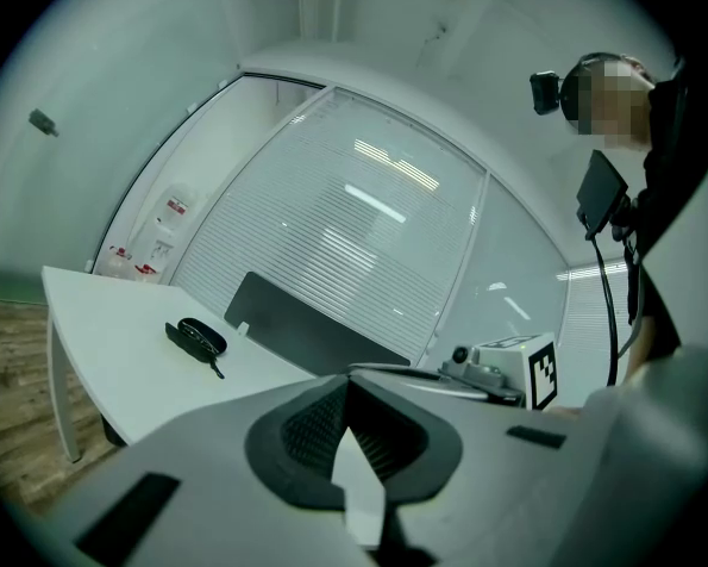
<question>Point <307, 154> vs the spot at <196, 337>, which is nearer the lens?</question>
<answer>The spot at <196, 337>.</answer>
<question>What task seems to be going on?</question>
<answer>Possibly handling an eyewear case</answer>
<question>What depth does the camera see point <384, 180> at?</question>
<answer>83.7 centimetres.</answer>
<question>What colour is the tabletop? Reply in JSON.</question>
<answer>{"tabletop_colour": "white"}</answer>
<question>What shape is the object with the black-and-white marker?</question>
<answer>Box-like, roughly a cube</answer>
<question>distance from the spot at <196, 337> to point <390, 335>?</question>
<answer>68.6 centimetres.</answer>
